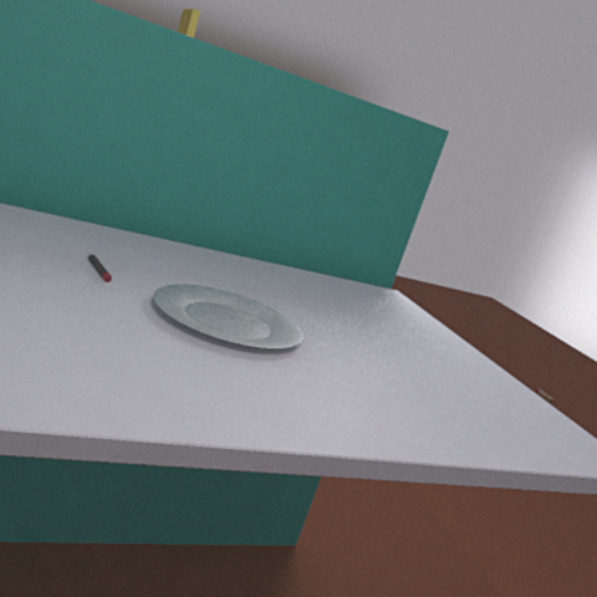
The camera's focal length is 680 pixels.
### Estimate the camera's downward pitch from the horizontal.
around 15 deg

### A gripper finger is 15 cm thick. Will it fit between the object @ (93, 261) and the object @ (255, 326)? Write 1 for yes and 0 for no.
0

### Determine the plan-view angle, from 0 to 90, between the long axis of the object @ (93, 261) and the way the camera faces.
around 36 deg

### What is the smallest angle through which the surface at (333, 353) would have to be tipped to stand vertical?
around 90 deg

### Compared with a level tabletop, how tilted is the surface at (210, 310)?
around 0 deg

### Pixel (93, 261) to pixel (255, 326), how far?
around 30 cm

